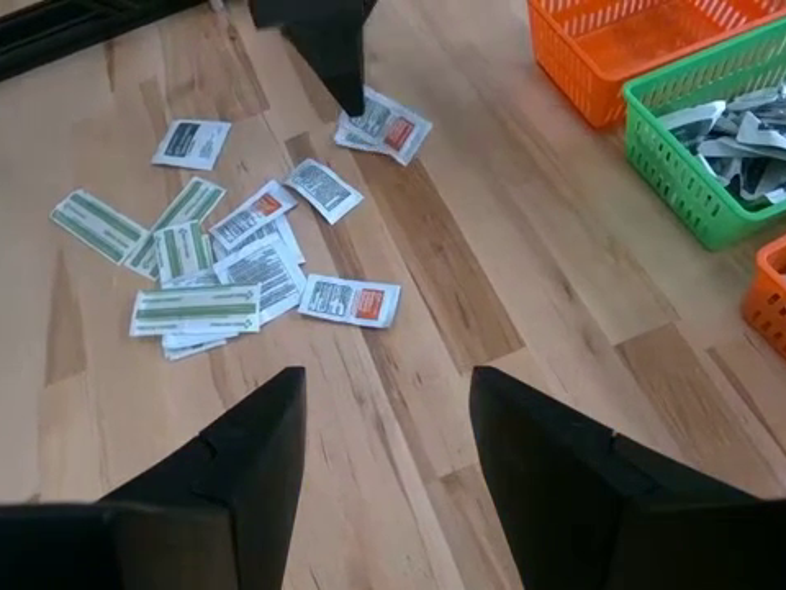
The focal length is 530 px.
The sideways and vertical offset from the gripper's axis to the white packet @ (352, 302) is 6 mm to the left and 70 mm down.
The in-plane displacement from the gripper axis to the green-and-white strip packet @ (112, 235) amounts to 191 mm to the left and 44 mm down.
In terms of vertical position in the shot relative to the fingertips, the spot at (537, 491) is further down.
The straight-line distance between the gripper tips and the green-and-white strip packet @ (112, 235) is 359 mm.
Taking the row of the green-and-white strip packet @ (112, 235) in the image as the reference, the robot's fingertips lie below it.
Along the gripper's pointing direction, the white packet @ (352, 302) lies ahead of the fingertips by 226 mm.
